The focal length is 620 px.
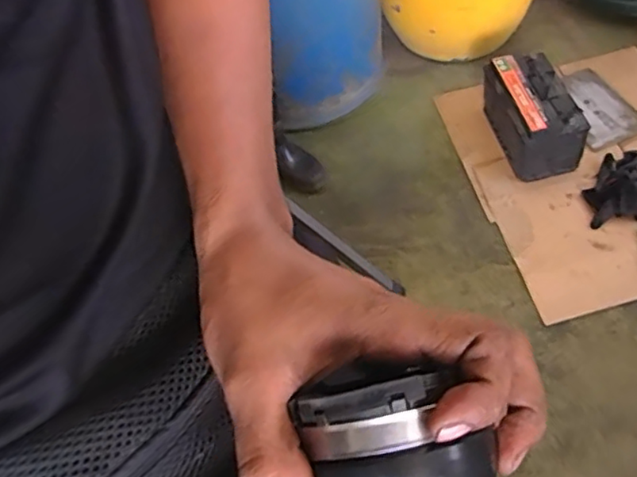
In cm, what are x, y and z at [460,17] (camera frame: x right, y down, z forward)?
(39.1, -60.9, 165.2)

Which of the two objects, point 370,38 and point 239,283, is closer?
point 239,283

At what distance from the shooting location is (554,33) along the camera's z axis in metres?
1.801

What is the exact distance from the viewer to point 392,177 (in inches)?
66.34

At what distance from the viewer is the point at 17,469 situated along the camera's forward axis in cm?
27.9

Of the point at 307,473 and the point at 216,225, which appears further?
the point at 216,225

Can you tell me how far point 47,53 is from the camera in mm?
266

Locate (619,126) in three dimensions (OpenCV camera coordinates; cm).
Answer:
(82.3, -30.7, 159.9)

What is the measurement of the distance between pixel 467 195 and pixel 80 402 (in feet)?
4.522

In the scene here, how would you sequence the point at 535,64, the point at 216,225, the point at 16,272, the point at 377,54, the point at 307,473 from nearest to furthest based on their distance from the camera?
the point at 307,473 → the point at 16,272 → the point at 216,225 → the point at 535,64 → the point at 377,54

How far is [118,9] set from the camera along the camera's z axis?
0.960 feet

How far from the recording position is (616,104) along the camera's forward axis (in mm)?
1639

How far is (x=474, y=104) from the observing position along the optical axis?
175.5 cm

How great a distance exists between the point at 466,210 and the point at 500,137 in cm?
23.6

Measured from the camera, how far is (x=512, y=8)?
1622 millimetres

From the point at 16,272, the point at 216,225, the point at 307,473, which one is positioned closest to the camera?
the point at 307,473

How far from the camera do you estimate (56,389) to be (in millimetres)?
282

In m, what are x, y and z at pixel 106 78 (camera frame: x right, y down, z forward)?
(-0.093, -0.072, 0.290)

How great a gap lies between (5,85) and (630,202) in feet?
4.774

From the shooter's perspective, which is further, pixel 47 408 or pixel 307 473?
pixel 47 408

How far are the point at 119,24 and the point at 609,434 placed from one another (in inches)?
48.50

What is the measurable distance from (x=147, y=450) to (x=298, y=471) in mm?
95

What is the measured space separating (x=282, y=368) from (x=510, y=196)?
137.6 cm
